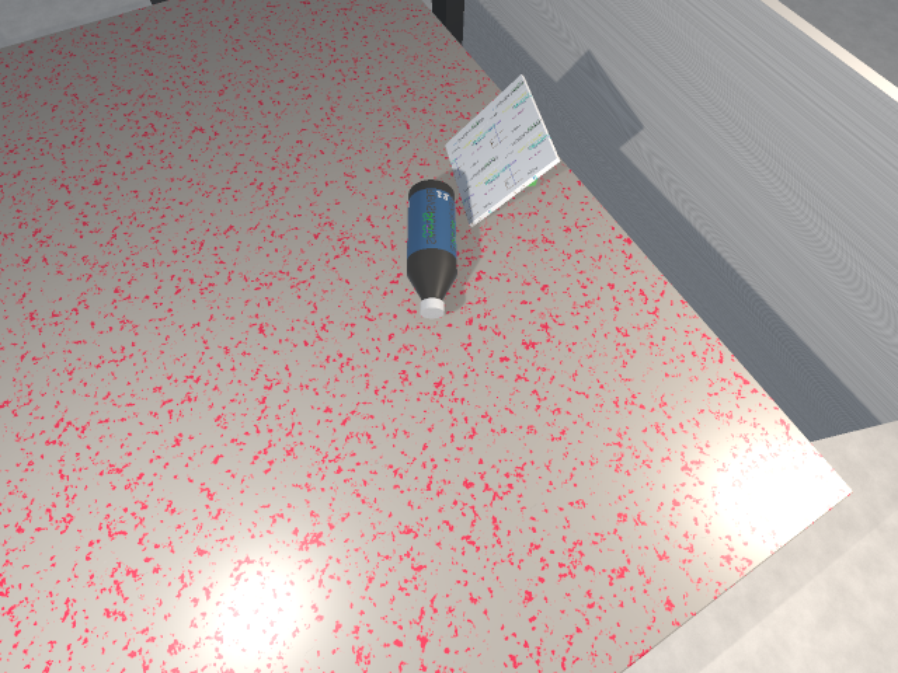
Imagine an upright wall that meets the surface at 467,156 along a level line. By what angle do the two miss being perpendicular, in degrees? 44
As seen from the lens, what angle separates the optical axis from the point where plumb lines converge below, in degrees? 24
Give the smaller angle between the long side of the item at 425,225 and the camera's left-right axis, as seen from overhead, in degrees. 89
